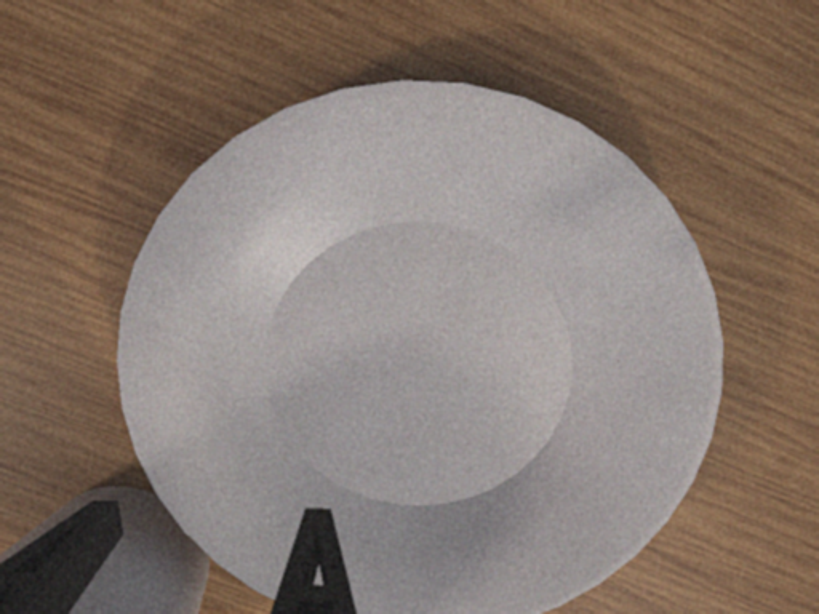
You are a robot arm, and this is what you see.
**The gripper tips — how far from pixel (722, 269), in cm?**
15.3 cm

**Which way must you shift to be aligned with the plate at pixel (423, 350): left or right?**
Right

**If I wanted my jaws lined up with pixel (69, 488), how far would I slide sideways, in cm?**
8.5 cm left

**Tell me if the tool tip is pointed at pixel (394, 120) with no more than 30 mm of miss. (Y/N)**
N

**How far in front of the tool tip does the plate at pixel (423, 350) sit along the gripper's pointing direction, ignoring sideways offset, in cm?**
8.1 cm

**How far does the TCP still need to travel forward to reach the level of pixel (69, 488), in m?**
0.084 m

